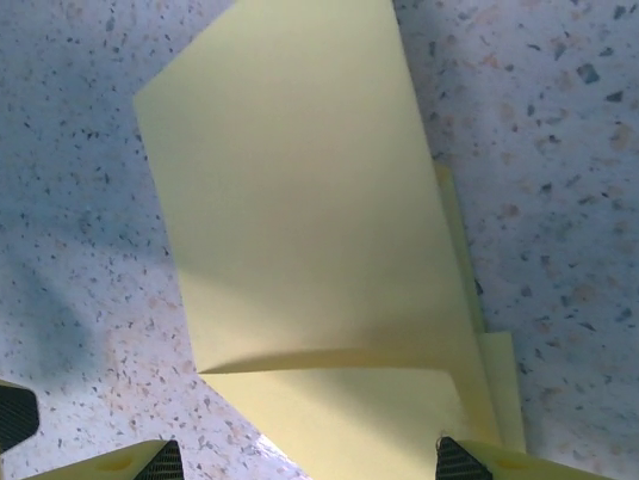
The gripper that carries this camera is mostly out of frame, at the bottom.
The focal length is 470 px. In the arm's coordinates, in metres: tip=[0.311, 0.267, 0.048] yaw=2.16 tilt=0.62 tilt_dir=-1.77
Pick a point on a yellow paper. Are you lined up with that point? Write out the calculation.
Yellow paper: pixel (361, 429)
Going straight down, the gripper lands at: (373, 412)
Gap right in the picture ~ -0.003 m
Gap up in the picture ~ -0.005 m
Picture right, in the arm's axes = (cos(yaw), sin(yaw)) = (cos(2.16), sin(2.16)) = (-0.556, 0.831)
Picture up, in the arm's axes = (-sin(yaw), cos(yaw)) = (-0.831, -0.556)
Move = gap right * picture right + gap up * picture up = -0.003 * (-0.556, 0.831) + (-0.005) * (-0.831, -0.556) = (0.006, 0.000) m
New position = tip + move = (0.311, 0.267) + (0.006, 0.000) = (0.317, 0.267) m
Distance to move = sqrt(0.006**2 + 0.000**2) = 0.006 m
Lined up (within 0.02 m)? 0.006 < 0.02, so yes
